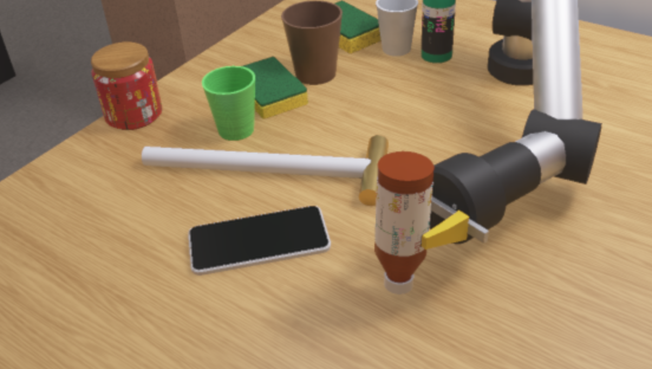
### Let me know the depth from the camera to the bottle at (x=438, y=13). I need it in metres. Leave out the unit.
1.077

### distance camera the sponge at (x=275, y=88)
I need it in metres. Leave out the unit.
1.050

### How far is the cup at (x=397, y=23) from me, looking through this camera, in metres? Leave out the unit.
1.110

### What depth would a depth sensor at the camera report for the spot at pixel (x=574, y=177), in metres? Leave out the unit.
0.825

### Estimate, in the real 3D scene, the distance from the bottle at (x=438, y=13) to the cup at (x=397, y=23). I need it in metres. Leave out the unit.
0.067

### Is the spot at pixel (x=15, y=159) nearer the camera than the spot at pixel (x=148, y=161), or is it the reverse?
spot at pixel (x=148, y=161)

